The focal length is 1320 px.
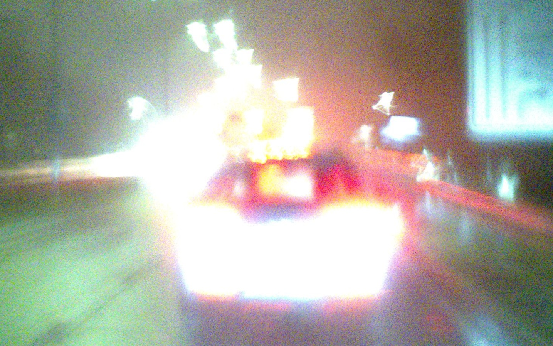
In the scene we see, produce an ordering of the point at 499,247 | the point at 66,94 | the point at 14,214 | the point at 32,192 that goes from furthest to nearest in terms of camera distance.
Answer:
1. the point at 66,94
2. the point at 32,192
3. the point at 14,214
4. the point at 499,247

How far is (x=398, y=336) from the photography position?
390 inches

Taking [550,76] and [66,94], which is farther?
[66,94]

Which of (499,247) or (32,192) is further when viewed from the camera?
(32,192)

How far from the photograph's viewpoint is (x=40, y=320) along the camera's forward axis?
11.5 m

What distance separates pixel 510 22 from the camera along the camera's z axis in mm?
21262

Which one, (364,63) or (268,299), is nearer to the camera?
(268,299)

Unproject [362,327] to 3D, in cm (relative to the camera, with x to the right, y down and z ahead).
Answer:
(63, 113, 971)

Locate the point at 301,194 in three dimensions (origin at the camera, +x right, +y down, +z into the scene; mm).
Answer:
(187, 158, 9864)

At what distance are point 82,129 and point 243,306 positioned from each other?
93.4 feet

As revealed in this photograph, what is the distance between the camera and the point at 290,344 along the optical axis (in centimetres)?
986

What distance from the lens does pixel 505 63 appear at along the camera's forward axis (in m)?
21.2

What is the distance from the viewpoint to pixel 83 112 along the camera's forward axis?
123ft

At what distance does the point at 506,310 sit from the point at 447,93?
970 cm

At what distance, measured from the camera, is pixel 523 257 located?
17.8m

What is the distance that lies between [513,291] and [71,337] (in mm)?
5086

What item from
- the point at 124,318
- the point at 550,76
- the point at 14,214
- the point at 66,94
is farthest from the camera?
the point at 66,94

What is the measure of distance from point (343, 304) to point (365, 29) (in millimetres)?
12361

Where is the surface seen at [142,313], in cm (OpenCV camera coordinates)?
(-122, 127, 1199)

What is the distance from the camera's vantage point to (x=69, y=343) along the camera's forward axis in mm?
10337

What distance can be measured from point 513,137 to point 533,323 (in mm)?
10464

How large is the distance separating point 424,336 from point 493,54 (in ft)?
38.4

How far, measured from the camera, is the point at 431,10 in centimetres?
2143
